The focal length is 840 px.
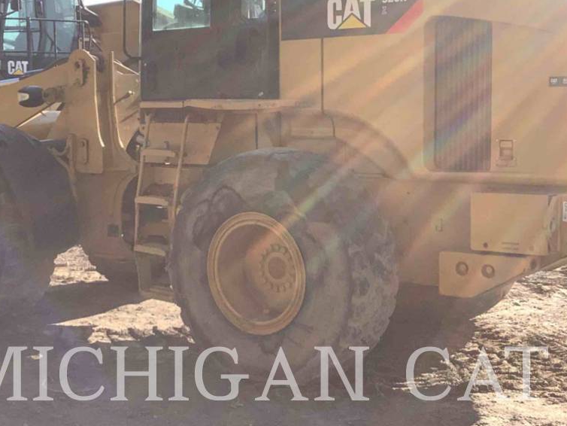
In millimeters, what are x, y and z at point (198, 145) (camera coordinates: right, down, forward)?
(-564, -449, 5577)

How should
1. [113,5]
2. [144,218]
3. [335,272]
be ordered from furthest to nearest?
[113,5]
[144,218]
[335,272]

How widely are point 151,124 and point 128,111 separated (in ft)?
1.98

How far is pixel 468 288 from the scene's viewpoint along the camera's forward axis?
464 cm

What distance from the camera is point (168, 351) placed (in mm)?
5837

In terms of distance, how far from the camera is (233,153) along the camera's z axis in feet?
18.3

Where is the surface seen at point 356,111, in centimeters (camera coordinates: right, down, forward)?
(42, -58, 487)

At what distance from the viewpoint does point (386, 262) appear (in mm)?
4520

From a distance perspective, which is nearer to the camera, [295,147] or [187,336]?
[295,147]

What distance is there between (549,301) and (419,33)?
3.71 m

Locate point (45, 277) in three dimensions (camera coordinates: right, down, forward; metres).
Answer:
(-1.76, 0.47, 6.18)

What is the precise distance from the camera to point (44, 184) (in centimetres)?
607

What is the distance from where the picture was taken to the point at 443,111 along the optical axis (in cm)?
467

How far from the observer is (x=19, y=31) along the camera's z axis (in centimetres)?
1083

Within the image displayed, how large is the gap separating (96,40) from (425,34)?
5.67 metres

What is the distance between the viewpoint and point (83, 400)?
15.8ft

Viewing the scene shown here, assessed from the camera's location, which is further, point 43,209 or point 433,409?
point 43,209

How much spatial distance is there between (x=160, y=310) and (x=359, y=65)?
3.13 meters

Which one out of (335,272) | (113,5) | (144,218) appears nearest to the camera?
(335,272)

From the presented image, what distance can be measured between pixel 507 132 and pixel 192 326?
6.97 ft

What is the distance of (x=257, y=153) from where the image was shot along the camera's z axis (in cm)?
489

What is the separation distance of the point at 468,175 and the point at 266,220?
3.73 feet

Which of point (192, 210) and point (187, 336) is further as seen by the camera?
point (187, 336)
